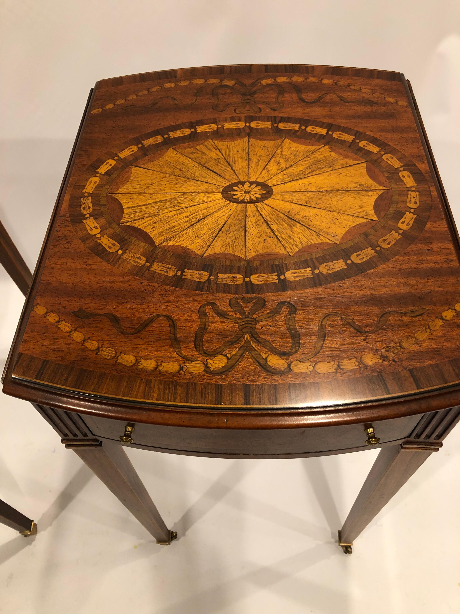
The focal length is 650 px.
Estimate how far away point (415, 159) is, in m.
0.939
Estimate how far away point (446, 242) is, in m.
0.836
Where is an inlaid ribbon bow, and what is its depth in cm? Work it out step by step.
Pixel: (248, 97)
Edges: (213, 97), (282, 96)
Span in the image = √((282 − 213)² + (97 − 96)²) = 69 px
Physical span ≈ 11.3 cm
Depth = focal length × physical span / span in the image = 650 × 11.3 / 69 = 106.4 cm
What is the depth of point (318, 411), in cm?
71.5
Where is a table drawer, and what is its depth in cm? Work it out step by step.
Pixel: (253, 437)
Edges: (91, 430), (405, 437)
Span in the image = √((405 − 91)² + (437 − 430)²) = 314 px
Physical span ≈ 37.7 cm
Depth = focal length × physical span / span in the image = 650 × 37.7 / 314 = 78.0 cm
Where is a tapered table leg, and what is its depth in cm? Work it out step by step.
Pixel: (124, 484)
Edges: (88, 441), (170, 541)
Span in the image = √((170 − 88)² + (541 − 441)²) = 129 px
Physical span ≈ 18.4 cm
Depth = focal length × physical span / span in the image = 650 × 18.4 / 129 = 92.7 cm
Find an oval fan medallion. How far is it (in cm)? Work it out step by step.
Pixel: (251, 204)
Edges: (69, 209), (430, 199)
Span in the image = √((430 − 69)² + (209 − 199)²) = 361 px
Physical span ≈ 49.8 cm
Depth = focal length × physical span / span in the image = 650 × 49.8 / 361 = 89.7 cm
